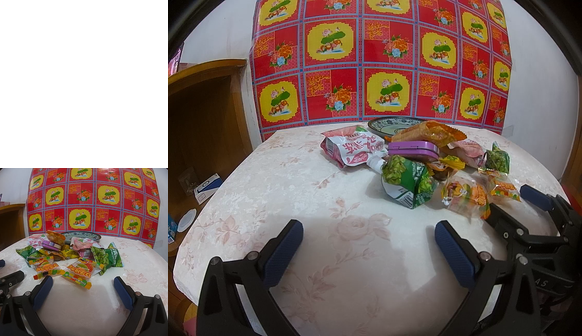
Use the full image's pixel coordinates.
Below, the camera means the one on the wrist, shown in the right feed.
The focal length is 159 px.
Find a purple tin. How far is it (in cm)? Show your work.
Pixel: (412, 150)
Opposite edges: (387, 150), (438, 152)
Span in pixels = √((438 - 387)² + (152 - 150)²) = 51 px
Actual span ≈ 5.6 cm
Depth = focal length · actual span / span in pixels = 159 · 5.6 / 51 = 17.5 cm
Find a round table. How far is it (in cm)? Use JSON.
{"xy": [297, 186], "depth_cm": 16.0}
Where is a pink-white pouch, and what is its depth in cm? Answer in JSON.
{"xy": [354, 150], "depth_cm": 18.0}
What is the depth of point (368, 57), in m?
0.309
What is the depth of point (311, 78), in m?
0.321
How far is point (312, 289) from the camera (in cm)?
7.3
